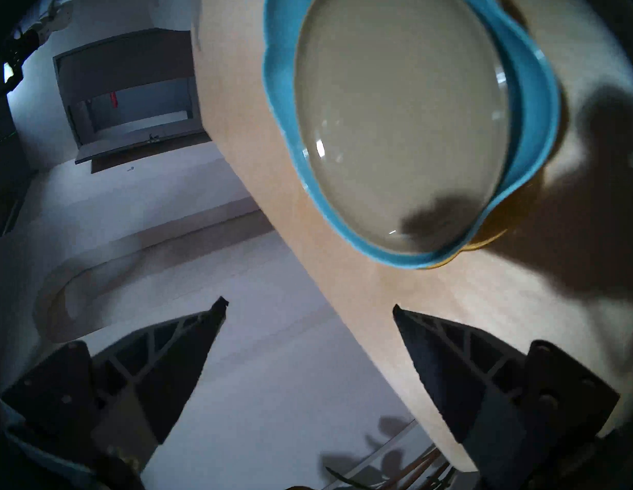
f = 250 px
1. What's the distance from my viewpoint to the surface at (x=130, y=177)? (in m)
2.77 m.
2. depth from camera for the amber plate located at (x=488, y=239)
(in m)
0.17 m.
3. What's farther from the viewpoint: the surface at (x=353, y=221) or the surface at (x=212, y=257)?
The surface at (x=212, y=257).
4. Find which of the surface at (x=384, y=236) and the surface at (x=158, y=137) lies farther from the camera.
The surface at (x=158, y=137).
